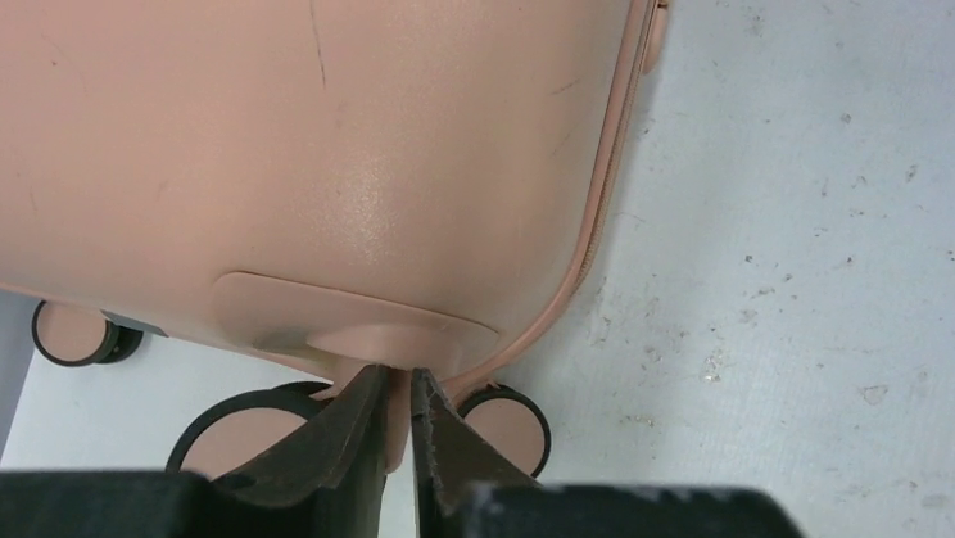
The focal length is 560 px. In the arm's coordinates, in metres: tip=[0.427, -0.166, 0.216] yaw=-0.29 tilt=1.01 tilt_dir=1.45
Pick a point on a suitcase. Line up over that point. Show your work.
Suitcase: pixel (294, 180)
Going straight down, the gripper lands at: (494, 375)
Gap right in the image ≈ -0.018 m
Gap up in the image ≈ 0.047 m
Image right, in the arm's axes = (cos(yaw), sin(yaw)) = (cos(-0.29), sin(-0.29)) = (0.958, -0.286)
Image up, in the arm's axes = (-sin(yaw), cos(yaw)) = (0.286, 0.958)
Move = gap right × image right + gap up × image up = -0.018 × (0.958, -0.286) + 0.047 × (0.286, 0.958) = (-0.004, 0.050) m
New position = tip + move = (0.427, -0.166) + (-0.004, 0.050) = (0.423, -0.116) m
Distance to move = √((-0.004)² + 0.050²) = 0.050 m
Lined up before moving (within 0.02 m)? 0.050 ≥ 0.02, so no
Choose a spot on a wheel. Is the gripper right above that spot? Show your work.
Wheel: pixel (498, 411)
Going straight down, the gripper lands at: (494, 375)
Gap right in the image ≈ 0.007 m
Gap up in the image ≈ -0.019 m
Image right, in the arm's axes = (cos(yaw), sin(yaw)) = (cos(-0.29), sin(-0.29)) = (0.958, -0.286)
Image up, in the arm's axes = (-sin(yaw), cos(yaw)) = (0.286, 0.958)
Move = gap right × image right + gap up × image up = 0.007 × (0.958, -0.286) + (-0.019) × (0.286, 0.958) = (0.001, -0.020) m
New position = tip + move = (0.427, -0.166) + (0.001, -0.020) = (0.428, -0.186) m
Distance to move = √(0.001² + (-0.020)²) = 0.02002 m
Lined up (within 0.02 m)? 0.02002 ≥ 0.02, so no
